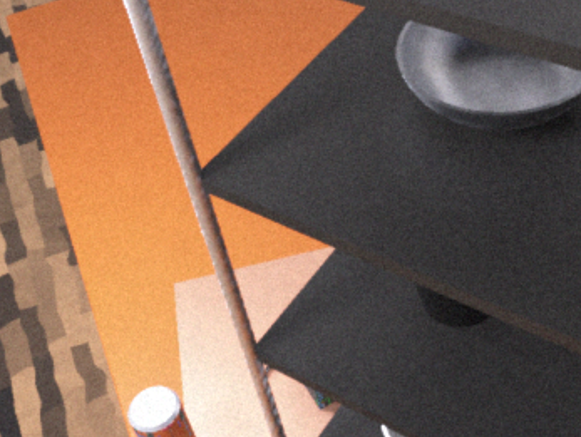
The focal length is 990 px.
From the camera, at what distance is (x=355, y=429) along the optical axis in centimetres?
91.1

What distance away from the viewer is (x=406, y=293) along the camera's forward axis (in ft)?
2.526

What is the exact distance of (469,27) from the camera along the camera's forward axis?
395 mm

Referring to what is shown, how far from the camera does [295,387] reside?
1.188 m

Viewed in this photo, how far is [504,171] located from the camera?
58.5cm

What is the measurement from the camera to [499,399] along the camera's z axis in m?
0.694
